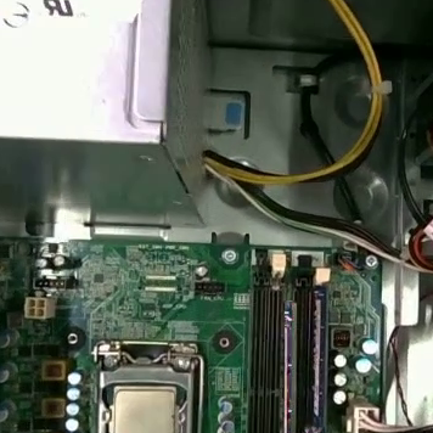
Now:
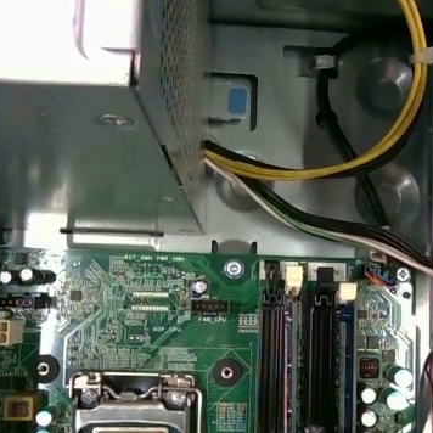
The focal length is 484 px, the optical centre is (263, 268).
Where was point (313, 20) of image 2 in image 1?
[298, 43]
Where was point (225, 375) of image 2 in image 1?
[223, 344]
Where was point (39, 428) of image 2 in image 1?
[70, 386]
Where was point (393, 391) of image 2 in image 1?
[361, 357]
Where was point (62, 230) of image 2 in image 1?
[86, 224]
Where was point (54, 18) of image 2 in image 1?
[113, 102]
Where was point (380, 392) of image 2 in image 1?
[350, 358]
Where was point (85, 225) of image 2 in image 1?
[105, 220]
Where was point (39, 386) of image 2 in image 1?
[69, 352]
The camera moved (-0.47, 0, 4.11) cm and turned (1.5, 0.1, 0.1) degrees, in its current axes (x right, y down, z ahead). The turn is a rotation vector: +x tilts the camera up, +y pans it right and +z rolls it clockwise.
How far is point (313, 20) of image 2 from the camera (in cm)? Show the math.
Same point in image 1: (298, 43)
Lens distortion: small
Without the rotation = (298, 43) rotated by (-1.5, -0.1, -0.1) degrees = (296, 58)
Shift in y = 58 − 20 = 38 px
Pixels from centre = 58 − 268 = -210 px
Depth = (focal length × move down − pixels from centre × move ahead) ÷ shift = (484 × 0 − (-210) × 4.11) ÷ 38 = (0 − (-863.1)) ÷ 38 = 863.1 ÷ 38 = 22.7 cm
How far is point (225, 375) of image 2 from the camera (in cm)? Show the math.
Same point in image 1: (223, 344)
Lens distortion: small
Without the rotation = (223, 344) rotated by (-1.5, -0.1, -0.1) degrees = (222, 357)
Shift in y = 357 − 375 = -18 px
Pixels from centre = 357 − 268 = 89 px
Depth = (focal length × move down − pixels from centre × move ahead) ÷ shift = (484 × 0 − 89 × 4.11) ÷ (-18) = (0 − 365.79) ÷ (-18) = -365.79 ÷ (-18) = 20.3 cm
